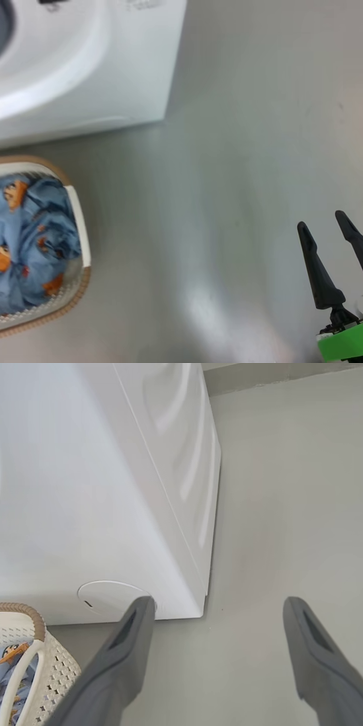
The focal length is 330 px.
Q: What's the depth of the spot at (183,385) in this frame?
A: 17.8 inches
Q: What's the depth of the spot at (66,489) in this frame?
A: 11.6 inches
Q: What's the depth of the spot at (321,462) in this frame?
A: 24.4 inches
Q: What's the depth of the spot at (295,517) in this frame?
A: 21.4 inches
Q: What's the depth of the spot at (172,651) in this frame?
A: 17.6 inches
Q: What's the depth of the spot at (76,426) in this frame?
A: 9.6 inches
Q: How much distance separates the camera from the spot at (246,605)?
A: 18.1 inches
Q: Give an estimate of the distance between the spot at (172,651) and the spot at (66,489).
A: 10.4 inches
